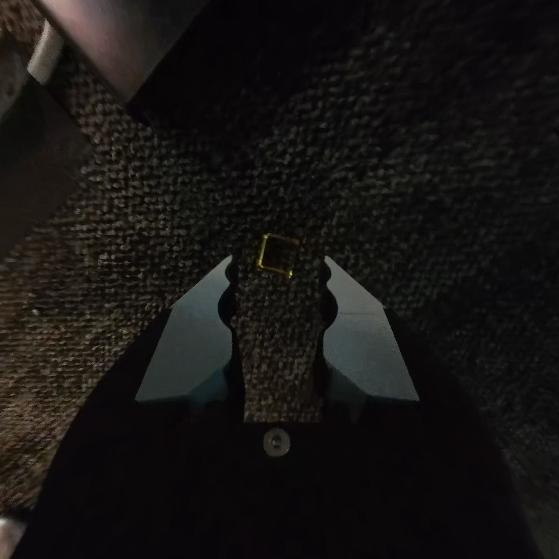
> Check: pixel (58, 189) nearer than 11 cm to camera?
no
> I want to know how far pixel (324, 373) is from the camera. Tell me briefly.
The camera sees pixel (324, 373) at a depth of 7.2 cm.
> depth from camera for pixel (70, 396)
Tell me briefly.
Pixel (70, 396) sits 24.0 cm from the camera.
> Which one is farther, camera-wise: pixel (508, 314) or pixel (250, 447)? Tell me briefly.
Checking pixel (508, 314) against pixel (250, 447), the farther from the camera turns out to be pixel (508, 314).
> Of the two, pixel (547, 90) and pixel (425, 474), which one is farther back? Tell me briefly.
Comparing pixel (547, 90) with pixel (425, 474), the object at greater depth is pixel (547, 90).
